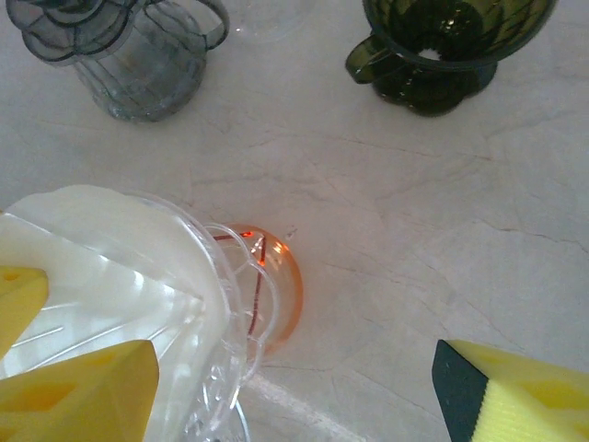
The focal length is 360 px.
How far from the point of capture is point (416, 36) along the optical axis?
0.268 m

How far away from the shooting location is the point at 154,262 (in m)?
0.144

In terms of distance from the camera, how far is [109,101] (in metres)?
0.289

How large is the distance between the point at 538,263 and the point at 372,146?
0.147m

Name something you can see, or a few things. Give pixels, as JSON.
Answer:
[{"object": "dark green dripper", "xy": [433, 56]}]

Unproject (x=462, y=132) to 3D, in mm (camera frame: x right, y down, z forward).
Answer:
(132, -69, 275)

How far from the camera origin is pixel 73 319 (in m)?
0.155

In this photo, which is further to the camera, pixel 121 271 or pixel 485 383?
pixel 121 271

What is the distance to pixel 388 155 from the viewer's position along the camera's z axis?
28.2 centimetres

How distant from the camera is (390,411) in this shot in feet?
0.858

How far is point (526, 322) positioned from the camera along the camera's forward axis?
253mm

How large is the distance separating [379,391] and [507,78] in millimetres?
255

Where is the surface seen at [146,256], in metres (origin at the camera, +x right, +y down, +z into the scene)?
(-0.057, 0.014, 0.143)

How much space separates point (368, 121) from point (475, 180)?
9.3 centimetres

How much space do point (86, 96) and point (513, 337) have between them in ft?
1.343

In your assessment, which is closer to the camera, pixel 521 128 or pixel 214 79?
pixel 521 128

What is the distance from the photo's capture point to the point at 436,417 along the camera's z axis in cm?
25.6

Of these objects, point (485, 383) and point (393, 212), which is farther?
point (393, 212)
